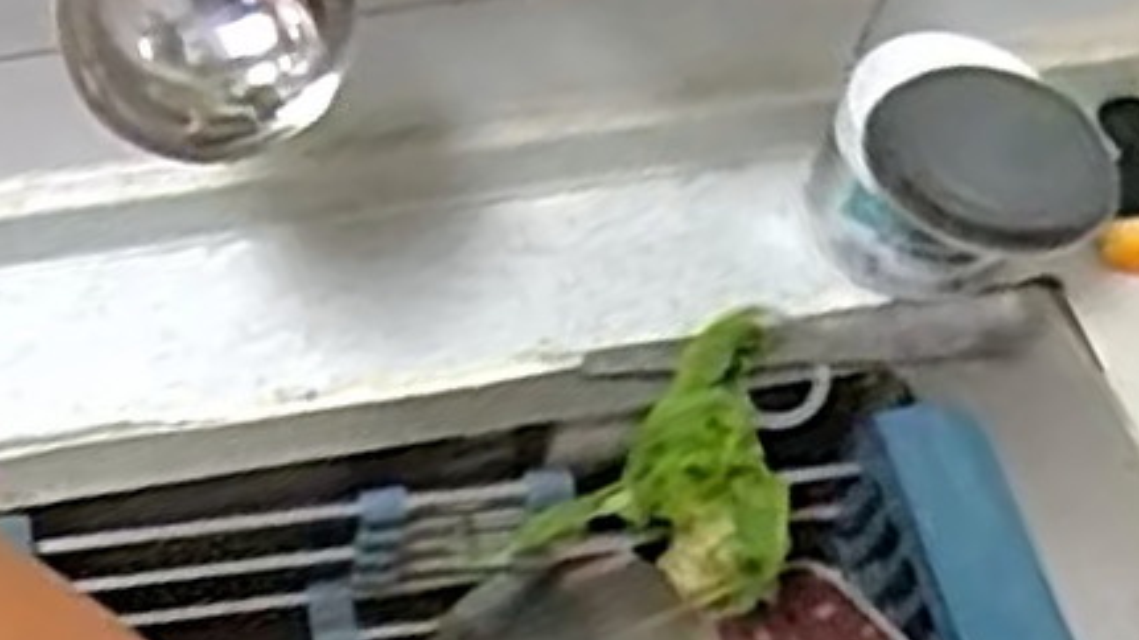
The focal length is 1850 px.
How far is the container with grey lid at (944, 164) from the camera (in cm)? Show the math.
Edge pixels: (807, 181), (1120, 181)
True size ≈ 11.6 cm
Size in the image = 1120 − 807 = 313 px
Depth = focal length × true size ÷ size in the image = 1850 × 11.6 ÷ 313 = 68.6 cm
